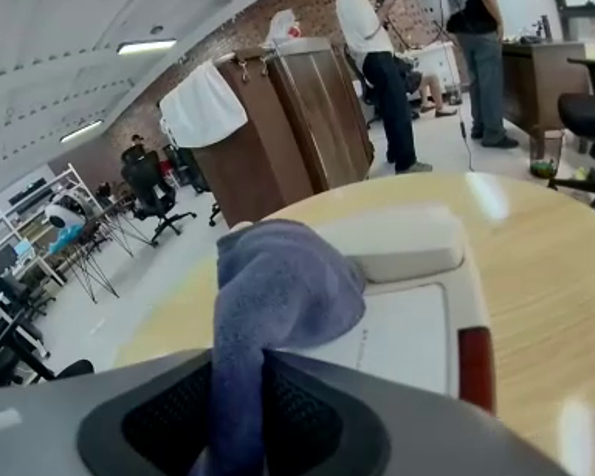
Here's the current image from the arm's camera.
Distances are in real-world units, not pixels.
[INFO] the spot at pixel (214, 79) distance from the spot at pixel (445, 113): 9.3 feet
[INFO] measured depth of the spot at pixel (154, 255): 7.4 feet
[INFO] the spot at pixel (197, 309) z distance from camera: 0.9 feet
